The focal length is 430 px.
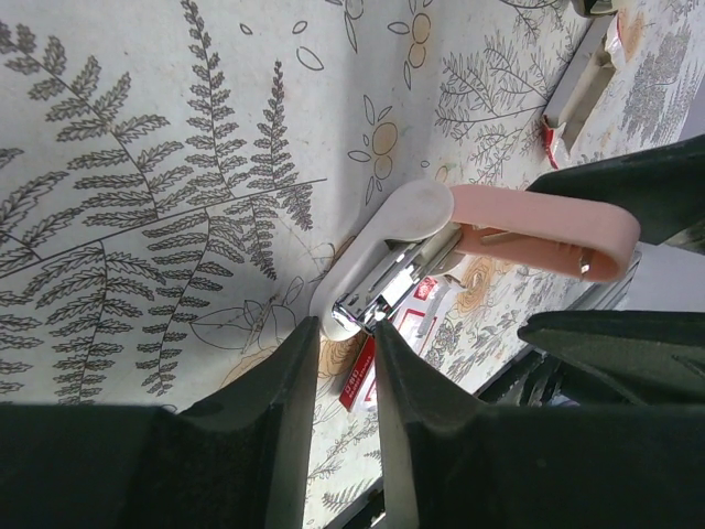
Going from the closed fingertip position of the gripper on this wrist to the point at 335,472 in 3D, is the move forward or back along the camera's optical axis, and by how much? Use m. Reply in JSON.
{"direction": "forward", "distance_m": 0.060}

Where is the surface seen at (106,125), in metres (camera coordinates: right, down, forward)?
(-0.050, -0.029, 0.085)

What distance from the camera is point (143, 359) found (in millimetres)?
111

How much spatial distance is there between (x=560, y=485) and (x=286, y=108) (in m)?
0.11

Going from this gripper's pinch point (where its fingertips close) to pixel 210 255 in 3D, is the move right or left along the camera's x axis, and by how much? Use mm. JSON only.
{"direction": "left", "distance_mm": 35}

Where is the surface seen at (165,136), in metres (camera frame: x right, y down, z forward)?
(-0.042, -0.030, 0.094)

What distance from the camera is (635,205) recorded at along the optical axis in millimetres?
134

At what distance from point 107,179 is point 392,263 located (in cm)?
8.6

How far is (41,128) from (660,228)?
0.562 ft

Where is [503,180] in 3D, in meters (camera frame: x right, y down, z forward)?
(0.078, -0.047, 0.224)

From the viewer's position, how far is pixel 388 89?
13.8cm

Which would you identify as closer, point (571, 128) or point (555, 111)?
point (555, 111)

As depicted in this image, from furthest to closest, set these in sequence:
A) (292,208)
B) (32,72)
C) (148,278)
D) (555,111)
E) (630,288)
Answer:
(630,288) > (555,111) > (292,208) > (148,278) > (32,72)

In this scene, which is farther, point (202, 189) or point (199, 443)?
point (202, 189)

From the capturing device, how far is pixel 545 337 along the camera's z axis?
11.6 centimetres

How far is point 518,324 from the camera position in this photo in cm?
33.8

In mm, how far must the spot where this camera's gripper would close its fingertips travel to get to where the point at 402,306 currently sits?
31

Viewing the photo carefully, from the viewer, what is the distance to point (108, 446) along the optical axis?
3.2cm

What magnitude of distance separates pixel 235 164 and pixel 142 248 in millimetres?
30

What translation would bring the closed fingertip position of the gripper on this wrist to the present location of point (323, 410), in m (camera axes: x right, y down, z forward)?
(-0.010, 0.041, 0.032)

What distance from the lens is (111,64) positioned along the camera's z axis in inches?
3.23

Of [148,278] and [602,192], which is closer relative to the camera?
[148,278]

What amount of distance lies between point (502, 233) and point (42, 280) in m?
0.13

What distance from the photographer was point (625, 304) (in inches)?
28.40

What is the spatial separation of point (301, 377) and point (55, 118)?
0.229 ft

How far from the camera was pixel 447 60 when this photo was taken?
0.15m

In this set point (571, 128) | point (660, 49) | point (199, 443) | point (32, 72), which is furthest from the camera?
point (660, 49)
